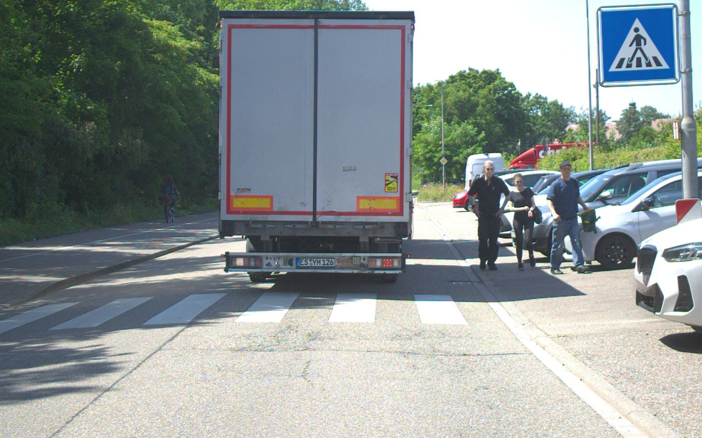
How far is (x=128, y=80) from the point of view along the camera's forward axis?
48830mm

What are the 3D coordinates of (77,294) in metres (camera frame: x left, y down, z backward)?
(4.08, 1.12, -20.51)

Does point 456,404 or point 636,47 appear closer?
point 456,404

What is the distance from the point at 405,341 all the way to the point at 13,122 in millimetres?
30379

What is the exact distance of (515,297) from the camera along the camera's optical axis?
18300 millimetres

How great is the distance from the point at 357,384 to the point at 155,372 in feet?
5.67

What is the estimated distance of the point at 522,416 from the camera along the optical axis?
8986mm

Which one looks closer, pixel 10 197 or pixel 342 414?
pixel 342 414

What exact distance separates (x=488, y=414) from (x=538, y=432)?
616mm

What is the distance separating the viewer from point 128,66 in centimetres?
4717

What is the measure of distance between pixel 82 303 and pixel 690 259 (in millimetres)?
9669

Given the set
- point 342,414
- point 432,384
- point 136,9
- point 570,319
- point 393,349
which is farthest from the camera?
point 136,9

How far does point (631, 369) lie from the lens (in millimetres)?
11000

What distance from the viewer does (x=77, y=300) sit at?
19461mm

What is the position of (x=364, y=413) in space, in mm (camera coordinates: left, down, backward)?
(-90, 1254, -8931)

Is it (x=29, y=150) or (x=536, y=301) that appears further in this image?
(x=29, y=150)

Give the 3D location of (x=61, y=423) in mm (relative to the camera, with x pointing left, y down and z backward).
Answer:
(1839, 1292, -8730)

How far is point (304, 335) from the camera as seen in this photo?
44.4ft

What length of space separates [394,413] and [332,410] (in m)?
0.42

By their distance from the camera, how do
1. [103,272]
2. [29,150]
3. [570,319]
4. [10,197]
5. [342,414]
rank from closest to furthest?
[342,414]
[570,319]
[103,272]
[10,197]
[29,150]

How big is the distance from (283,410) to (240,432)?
2.75ft

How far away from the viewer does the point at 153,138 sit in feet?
171

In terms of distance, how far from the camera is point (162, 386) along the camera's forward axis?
33.5 ft
